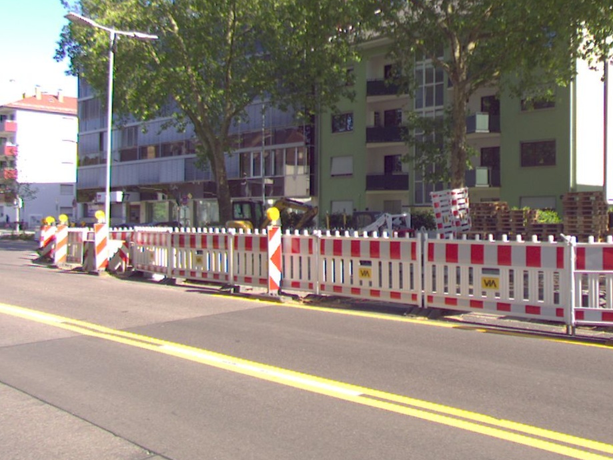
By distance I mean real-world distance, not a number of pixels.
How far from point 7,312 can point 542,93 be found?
22.7 m

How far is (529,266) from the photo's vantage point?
781cm

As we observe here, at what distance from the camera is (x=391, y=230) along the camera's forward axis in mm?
25173

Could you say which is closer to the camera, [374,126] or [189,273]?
[189,273]

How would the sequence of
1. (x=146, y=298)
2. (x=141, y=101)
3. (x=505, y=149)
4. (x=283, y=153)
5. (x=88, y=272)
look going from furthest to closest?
(x=283, y=153) → (x=141, y=101) → (x=505, y=149) → (x=88, y=272) → (x=146, y=298)

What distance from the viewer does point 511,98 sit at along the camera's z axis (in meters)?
27.0

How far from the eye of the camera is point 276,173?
46991 mm

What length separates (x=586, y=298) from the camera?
49.1 feet

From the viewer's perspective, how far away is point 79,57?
39.9 metres

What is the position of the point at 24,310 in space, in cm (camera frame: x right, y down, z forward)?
(-427, 118, 1085)

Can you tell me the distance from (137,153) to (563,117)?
39.5 m

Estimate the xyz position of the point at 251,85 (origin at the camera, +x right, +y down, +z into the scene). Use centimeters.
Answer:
(-302, -791, 3791)

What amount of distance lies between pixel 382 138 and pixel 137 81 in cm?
1540

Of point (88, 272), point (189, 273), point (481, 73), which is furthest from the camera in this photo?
point (481, 73)

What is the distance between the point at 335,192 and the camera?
1682 inches

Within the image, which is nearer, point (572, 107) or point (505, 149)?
point (572, 107)

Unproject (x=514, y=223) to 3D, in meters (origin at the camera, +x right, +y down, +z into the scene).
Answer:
(7.28, -0.20, 22.57)

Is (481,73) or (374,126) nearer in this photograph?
(481,73)

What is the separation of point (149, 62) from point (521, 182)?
873 inches

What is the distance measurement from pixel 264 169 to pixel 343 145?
33.3 ft

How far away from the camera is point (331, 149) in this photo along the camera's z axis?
4297cm

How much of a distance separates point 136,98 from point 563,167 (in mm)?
24649

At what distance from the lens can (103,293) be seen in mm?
12948
